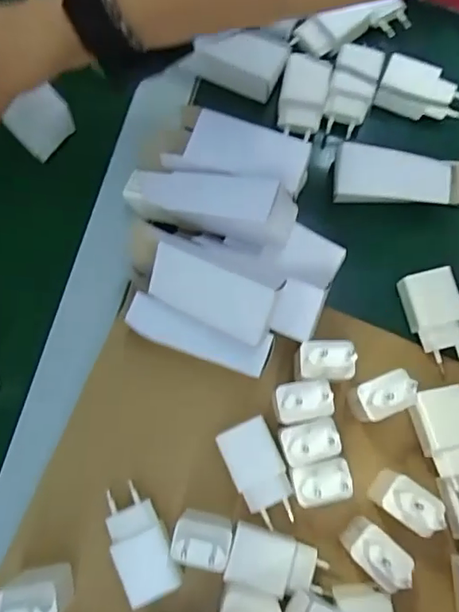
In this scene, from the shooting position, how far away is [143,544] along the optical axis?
37.3 centimetres

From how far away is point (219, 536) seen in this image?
1.154 feet

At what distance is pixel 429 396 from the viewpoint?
1.272 feet

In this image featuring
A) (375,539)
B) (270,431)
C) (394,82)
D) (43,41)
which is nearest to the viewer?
(43,41)

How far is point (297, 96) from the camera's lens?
0.447 m

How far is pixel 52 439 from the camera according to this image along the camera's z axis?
0.468 meters

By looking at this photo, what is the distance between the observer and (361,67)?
460 millimetres

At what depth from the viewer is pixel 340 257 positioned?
0.413 meters

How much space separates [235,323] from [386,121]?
0.797ft

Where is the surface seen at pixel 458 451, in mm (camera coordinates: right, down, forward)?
(165, 105, 373)

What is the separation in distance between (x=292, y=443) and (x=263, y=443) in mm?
33

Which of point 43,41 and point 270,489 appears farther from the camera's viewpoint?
point 270,489

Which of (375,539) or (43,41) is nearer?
(43,41)

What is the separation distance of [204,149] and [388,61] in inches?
7.56

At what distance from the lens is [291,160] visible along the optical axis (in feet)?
1.289

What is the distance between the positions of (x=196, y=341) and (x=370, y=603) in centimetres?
21.9

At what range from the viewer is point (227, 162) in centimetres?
39.3

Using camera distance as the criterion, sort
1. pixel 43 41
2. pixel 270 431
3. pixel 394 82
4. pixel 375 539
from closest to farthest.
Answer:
pixel 43 41
pixel 375 539
pixel 270 431
pixel 394 82

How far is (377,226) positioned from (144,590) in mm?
407

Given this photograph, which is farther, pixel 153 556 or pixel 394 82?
pixel 394 82

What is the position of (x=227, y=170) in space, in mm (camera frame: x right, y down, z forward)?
(-2, -101, 391)

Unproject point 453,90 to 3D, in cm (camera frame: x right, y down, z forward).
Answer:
(19.5, -18.8, 45.5)

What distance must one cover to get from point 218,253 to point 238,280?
4.2cm
